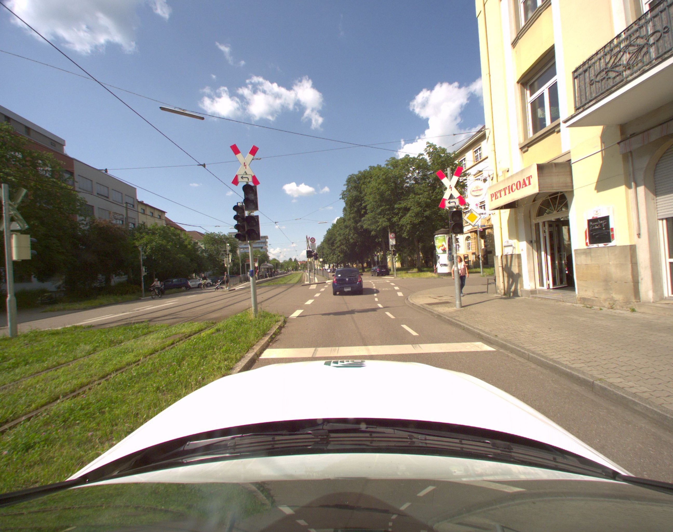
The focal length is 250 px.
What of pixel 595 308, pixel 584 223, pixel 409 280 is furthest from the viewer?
pixel 409 280

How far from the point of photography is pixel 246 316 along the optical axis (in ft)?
25.6

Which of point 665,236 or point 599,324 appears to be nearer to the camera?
point 599,324

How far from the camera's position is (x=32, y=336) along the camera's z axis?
725cm

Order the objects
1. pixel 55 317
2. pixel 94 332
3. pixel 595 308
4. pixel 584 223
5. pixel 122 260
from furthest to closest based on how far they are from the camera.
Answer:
1. pixel 122 260
2. pixel 55 317
3. pixel 94 332
4. pixel 584 223
5. pixel 595 308

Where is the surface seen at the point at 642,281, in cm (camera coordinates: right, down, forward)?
(653, 37, 546)

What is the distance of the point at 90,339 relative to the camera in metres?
6.22

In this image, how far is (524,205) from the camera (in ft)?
28.0

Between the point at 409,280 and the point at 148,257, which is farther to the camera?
the point at 148,257

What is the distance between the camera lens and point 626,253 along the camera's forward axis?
5.59m

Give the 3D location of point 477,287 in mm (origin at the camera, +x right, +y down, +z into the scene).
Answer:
(7118, 1215, 13169)

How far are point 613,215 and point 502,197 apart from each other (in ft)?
8.87

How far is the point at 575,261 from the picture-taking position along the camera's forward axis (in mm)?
6741

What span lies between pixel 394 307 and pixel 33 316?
20254 millimetres

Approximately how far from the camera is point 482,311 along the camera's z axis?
7.24 metres

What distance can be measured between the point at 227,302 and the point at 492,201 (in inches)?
500

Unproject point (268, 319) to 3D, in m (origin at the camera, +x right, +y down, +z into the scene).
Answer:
(-2.06, 1.53, 7.18)

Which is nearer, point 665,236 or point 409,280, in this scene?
point 665,236

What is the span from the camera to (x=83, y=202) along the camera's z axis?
22275 millimetres

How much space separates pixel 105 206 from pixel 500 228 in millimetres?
59783

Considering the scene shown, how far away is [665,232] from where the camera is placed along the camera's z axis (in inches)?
206

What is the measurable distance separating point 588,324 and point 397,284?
560 inches

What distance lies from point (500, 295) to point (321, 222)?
29.0 metres
